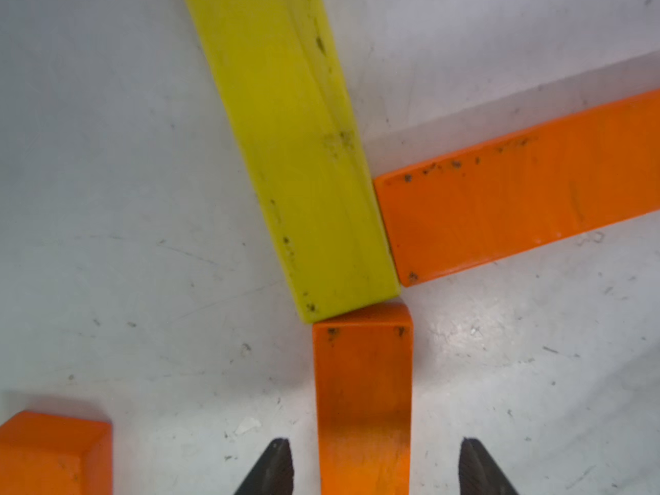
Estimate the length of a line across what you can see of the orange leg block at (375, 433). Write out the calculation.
Physical size ~ 2.8 cm
Opposite edges: (317, 433), (410, 433)
Apparent size = 410 - 317 = 93 px
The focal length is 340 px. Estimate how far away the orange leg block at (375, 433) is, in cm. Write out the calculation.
Depth = focal length * physical size / apparent size = 340 * 2.8 / 93 = 10.2 cm
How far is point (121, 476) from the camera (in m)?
0.120
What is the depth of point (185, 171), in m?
0.094
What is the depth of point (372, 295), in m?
0.092
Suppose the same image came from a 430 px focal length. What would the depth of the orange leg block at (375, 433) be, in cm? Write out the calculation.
Depth = focal length * physical size / apparent size = 430 * 2.8 / 93 = 12.9 cm
